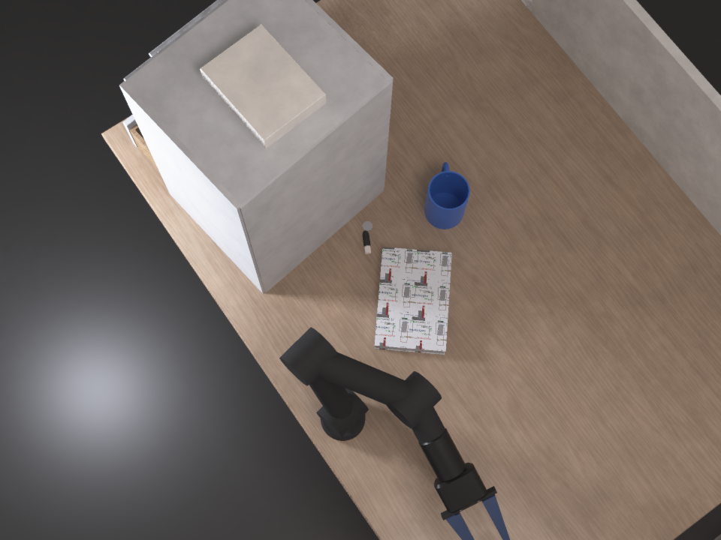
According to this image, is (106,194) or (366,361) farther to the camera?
(106,194)

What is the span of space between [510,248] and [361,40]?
1.840ft

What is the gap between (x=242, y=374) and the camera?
2.623 m

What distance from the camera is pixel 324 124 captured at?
164.3 cm

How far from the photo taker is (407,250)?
6.763 feet

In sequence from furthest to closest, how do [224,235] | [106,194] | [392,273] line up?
1. [106,194]
2. [392,273]
3. [224,235]

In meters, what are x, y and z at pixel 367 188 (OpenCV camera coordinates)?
(0.014, -0.160, 2.030)

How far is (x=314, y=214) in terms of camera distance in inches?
74.95

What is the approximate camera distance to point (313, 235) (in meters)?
2.004

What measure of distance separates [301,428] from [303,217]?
0.874 metres

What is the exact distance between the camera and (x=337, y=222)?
6.744ft

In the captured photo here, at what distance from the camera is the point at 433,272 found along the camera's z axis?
2048 millimetres

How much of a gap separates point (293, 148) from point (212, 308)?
111.8 centimetres

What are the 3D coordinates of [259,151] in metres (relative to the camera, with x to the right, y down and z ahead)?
(-0.159, -0.187, 1.628)

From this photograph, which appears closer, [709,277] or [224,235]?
[224,235]

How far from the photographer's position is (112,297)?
2680mm

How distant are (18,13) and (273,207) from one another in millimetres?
1596
